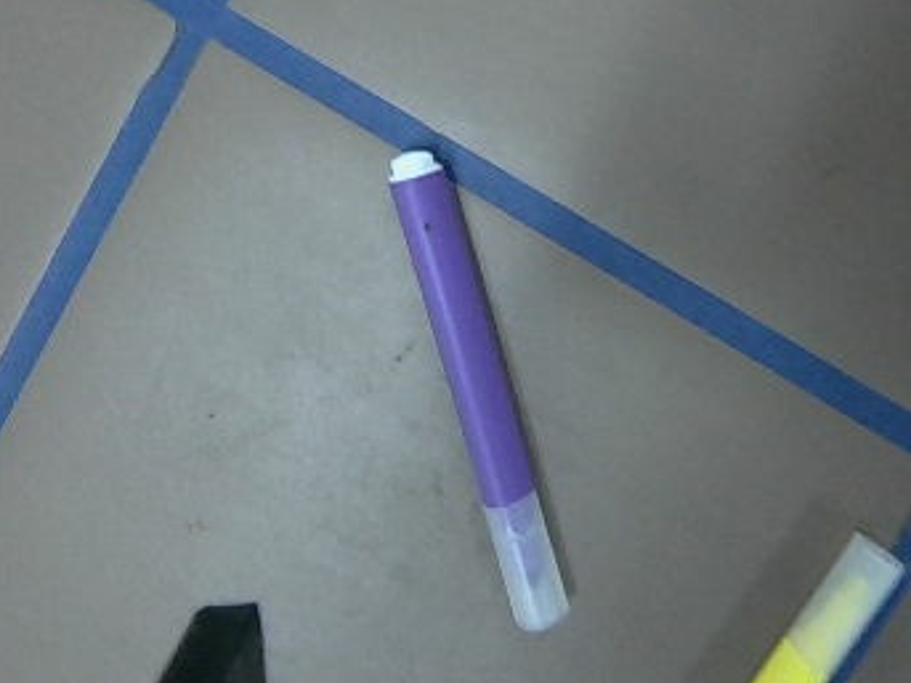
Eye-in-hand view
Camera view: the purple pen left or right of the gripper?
left
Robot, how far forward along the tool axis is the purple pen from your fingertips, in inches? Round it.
approx. 7 inches
